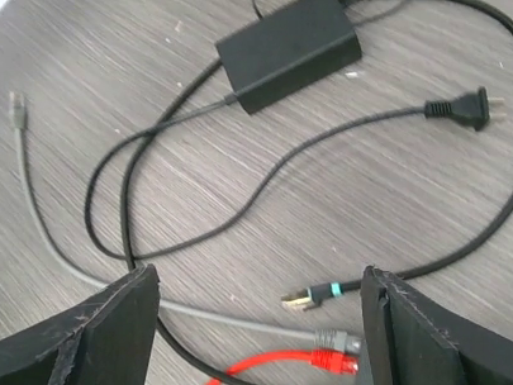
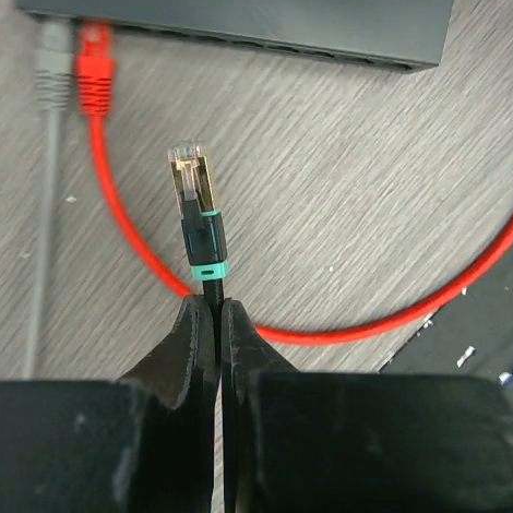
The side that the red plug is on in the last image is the left.
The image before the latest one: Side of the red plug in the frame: right.
